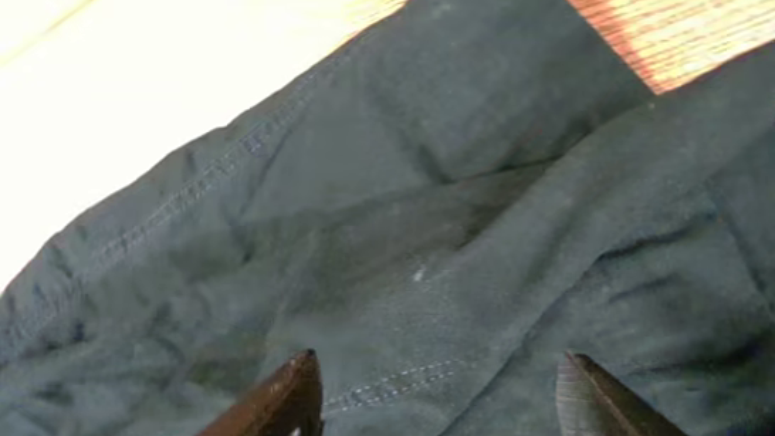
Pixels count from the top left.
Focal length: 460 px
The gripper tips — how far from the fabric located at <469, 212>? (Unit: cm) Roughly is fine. 10 cm
